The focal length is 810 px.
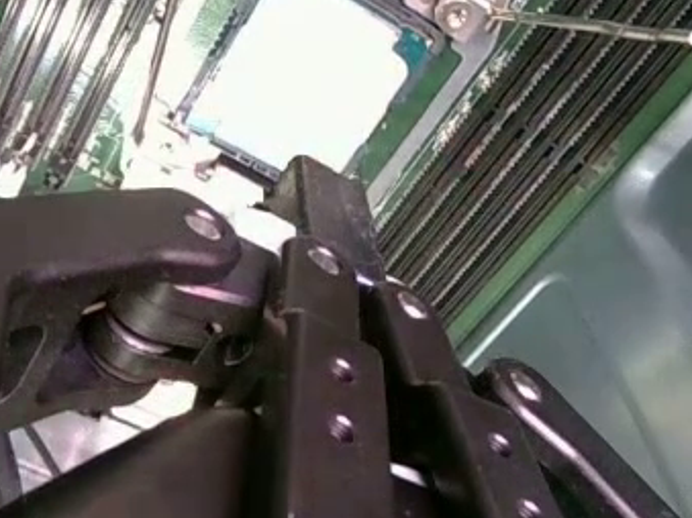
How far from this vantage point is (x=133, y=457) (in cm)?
7.6

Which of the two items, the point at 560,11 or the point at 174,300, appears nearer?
the point at 174,300

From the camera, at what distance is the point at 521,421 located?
119 mm

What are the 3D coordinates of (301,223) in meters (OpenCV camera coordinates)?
(-0.008, -0.006, 0.144)

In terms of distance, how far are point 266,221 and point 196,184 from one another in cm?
9.1

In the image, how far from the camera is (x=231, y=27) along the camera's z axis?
20.7 cm

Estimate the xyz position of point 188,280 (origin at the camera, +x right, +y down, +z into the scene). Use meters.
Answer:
(-0.022, 0.003, 0.110)

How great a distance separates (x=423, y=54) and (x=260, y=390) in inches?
5.53

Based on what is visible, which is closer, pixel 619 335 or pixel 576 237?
pixel 619 335

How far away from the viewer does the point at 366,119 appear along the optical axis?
21.9 centimetres

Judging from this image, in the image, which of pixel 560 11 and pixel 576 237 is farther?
pixel 576 237

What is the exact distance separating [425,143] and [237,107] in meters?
0.054

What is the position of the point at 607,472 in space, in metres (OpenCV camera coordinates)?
(0.036, 0.030, 0.116)

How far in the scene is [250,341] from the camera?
11.6 centimetres

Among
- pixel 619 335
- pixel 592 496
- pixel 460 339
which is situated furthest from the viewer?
pixel 460 339

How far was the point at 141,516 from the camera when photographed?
0.070 m

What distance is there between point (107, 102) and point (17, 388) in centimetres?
13.9

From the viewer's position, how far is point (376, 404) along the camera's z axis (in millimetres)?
95

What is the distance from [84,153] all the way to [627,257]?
15.4 centimetres

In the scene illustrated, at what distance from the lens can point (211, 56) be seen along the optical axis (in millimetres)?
212

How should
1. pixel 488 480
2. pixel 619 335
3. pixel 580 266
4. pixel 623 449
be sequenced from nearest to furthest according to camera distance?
pixel 488 480 < pixel 623 449 < pixel 619 335 < pixel 580 266

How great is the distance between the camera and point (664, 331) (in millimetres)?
201

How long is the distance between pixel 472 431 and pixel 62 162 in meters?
0.166
